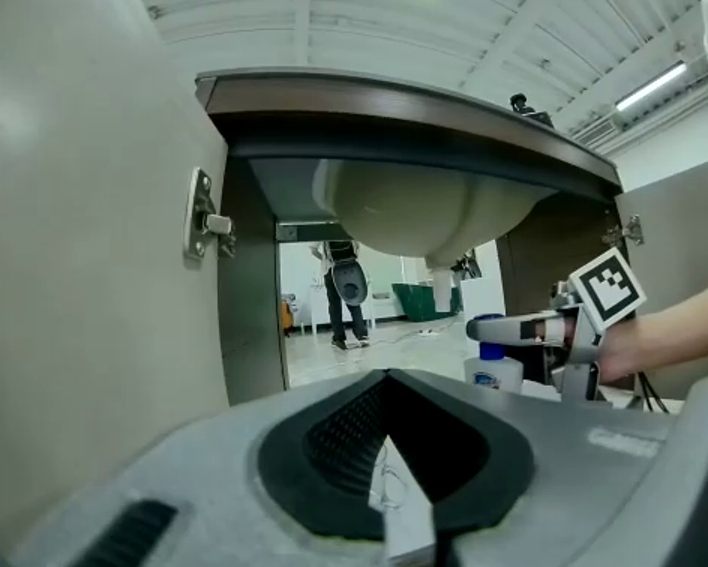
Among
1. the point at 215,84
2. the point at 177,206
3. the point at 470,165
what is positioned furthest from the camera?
the point at 470,165

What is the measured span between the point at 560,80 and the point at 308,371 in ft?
14.40

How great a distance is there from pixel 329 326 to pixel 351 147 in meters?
3.62

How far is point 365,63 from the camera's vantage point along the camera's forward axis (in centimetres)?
181.0

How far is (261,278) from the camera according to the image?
0.42m

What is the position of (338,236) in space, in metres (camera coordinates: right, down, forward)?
(-0.045, -0.132, 0.627)

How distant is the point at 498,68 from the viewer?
1642 millimetres

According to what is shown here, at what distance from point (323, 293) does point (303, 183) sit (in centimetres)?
326.5

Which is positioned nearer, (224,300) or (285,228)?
(224,300)

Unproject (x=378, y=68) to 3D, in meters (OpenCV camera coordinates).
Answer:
(0.212, -2.370, 1.870)

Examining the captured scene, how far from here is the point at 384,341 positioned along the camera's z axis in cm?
259.0

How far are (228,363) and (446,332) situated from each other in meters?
2.82

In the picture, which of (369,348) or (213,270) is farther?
(369,348)

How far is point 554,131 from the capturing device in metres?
0.24

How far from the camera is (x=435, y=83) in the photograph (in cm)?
202.8

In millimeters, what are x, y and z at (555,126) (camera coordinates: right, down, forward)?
(3153, -2448, 2262)

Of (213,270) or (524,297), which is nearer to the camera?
(213,270)

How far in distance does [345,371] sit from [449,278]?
138.6 centimetres

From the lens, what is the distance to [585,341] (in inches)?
6.10

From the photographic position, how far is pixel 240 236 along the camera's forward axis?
29.6 centimetres

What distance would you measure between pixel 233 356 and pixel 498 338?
11.86 inches

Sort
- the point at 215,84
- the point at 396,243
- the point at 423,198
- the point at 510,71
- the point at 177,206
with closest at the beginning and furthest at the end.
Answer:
1. the point at 177,206
2. the point at 215,84
3. the point at 423,198
4. the point at 396,243
5. the point at 510,71

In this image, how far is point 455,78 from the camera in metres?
1.92
